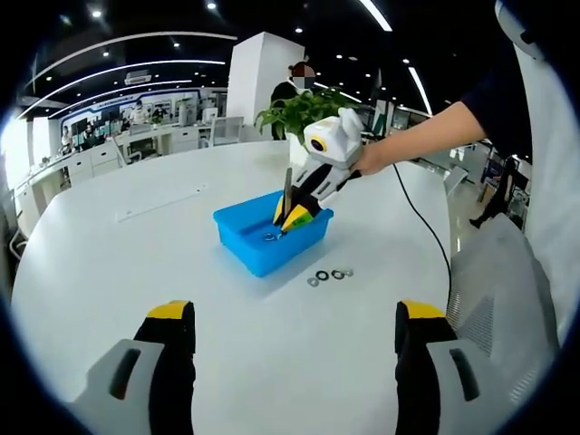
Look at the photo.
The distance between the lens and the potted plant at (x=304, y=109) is 24.5 inches.
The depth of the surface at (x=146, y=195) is 16.2 inches.
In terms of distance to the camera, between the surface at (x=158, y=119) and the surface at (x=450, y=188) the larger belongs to the surface at (x=158, y=119).
